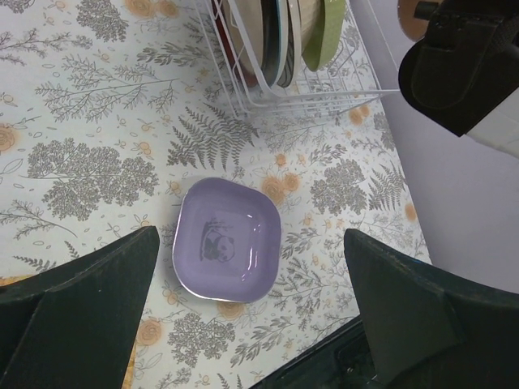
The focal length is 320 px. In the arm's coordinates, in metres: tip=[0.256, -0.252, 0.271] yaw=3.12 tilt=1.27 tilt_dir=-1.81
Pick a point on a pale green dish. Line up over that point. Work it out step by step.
Pale green dish: at (319, 52)
Spot straight below the gripper: (120, 271)
Gap right in the image ≈ 0.176 m
Gap up in the image ≈ 0.279 m
Image right, in the arm's axes = (cos(yaw), sin(yaw)) = (cos(3.12), sin(3.12)) = (-1.000, 0.022)
Image up, in the arm's axes = (-sin(yaw), cos(yaw)) = (-0.022, -1.000)
Move = gap right × image right + gap up × image up = 0.176 × (-1.000, 0.022) + 0.279 × (-0.022, -1.000) = (-0.182, -0.275) m
Target = tip + move = (0.256, -0.252) + (-0.182, -0.275) = (0.074, -0.527) m
Distance to move = √((-0.182)² + (-0.275)²) = 0.330 m
Lined up already (within 0.02 m)? 0.330 ≥ 0.02, so no
